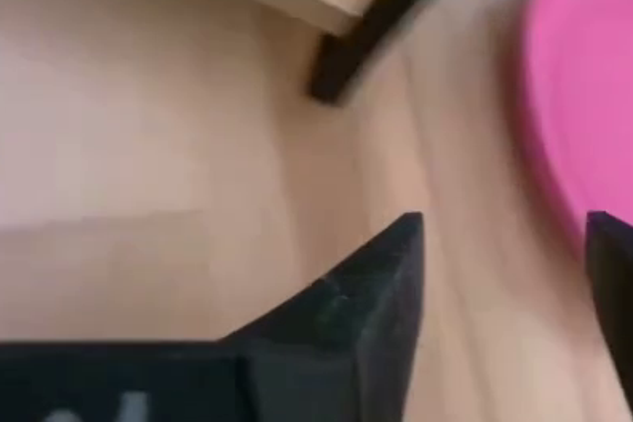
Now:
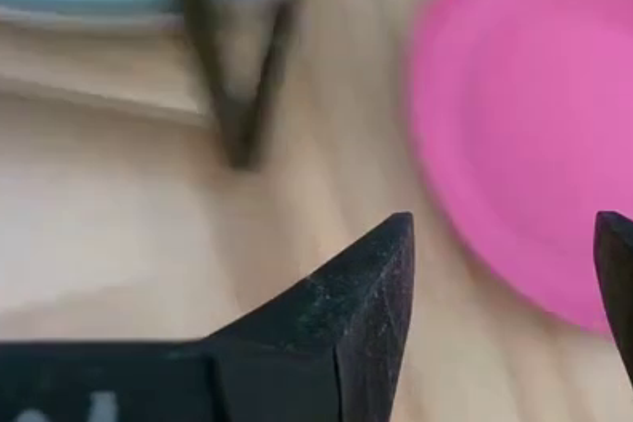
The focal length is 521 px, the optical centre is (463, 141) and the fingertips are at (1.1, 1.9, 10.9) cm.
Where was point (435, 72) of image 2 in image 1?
[532, 44]
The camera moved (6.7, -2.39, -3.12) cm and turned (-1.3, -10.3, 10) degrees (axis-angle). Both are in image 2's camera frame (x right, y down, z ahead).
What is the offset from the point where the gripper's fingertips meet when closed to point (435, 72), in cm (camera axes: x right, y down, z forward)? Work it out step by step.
Match in image 1: (532, 44)
Lens distortion: small
Corrected for the turn = (532, 44) rotated by (1.3, 10.3, -10) degrees = (611, 8)
Parallax in x = 611 − 435 = 176 px
Pixels from centre = 611 − 463 = 148 px
Depth = (focal length × move right − pixels from centre × move ahead) ÷ parallax = (521 × 6.7 − 148 × (-3.12)) ÷ 176 = (3490.7 − (-461.76)) ÷ 176 = 3952.46 ÷ 176 = 22.5 cm
Right of the camera = (x − centre x) × depth ÷ focal length = (435 − 463) × 22.5 ÷ 521 = -1.2 cm
Down from the camera = (y − centre y) × depth ÷ focal length = (72 − 141) × 22.5 ÷ 521 = -3.0 cm
Offset = (right, down, depth) − fingertips = (-1.2, -3.0, 22.5) − (1.1, 1.9, 10.9) = (-2.3, -4.9, 11.6) cm
Is that point where the fingertips would close? no
